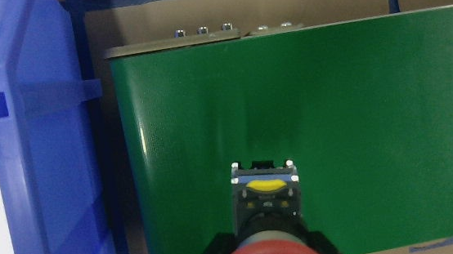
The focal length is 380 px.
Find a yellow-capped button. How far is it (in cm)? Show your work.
Position in the image: (262, 185)
Edge pixels: (247, 186), (286, 184)
Apparent span = √((286 − 247)² + (186 − 184)²) = 39 px
Actual span ≈ 1.7 cm
Depth = focal length × actual span / apparent span = 380 × 1.7 / 39 = 16.6 cm
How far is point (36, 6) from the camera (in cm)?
20.5
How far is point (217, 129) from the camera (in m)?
0.226
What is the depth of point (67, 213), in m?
0.208
